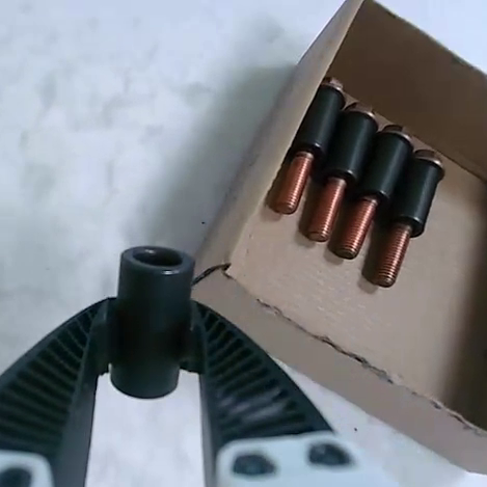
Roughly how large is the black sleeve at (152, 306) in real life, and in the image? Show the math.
Actual span ~ 4.2 cm
Edge pixels: (144, 397), (158, 246)
Span in the image = sqrt((158 - 144)**2 + (397 - 246)**2) = 152 px
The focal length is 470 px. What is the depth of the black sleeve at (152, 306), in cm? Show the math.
Depth = focal length * actual span / span in the image = 470 * 4.2 / 152 = 13.0 cm
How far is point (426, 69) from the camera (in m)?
0.218
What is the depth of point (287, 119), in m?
0.180
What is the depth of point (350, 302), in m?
0.209
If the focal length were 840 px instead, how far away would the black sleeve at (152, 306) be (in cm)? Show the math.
Depth = focal length * actual span / span in the image = 840 * 4.2 / 152 = 23.2 cm
